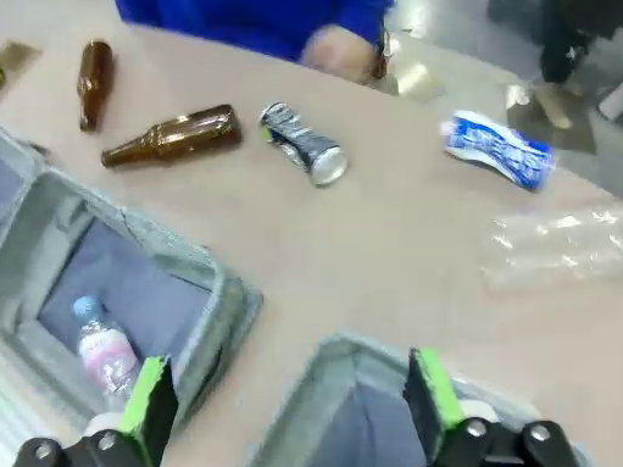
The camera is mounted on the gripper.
the surface at x=7, y=457 depth (inches):
21.1
camera-to-surface at x=548, y=77 distance (inches):
50.7
measured depth of the surface at x=461, y=359 (inches):
16.6
depth to the surface at x=157, y=201 (inches):
21.4
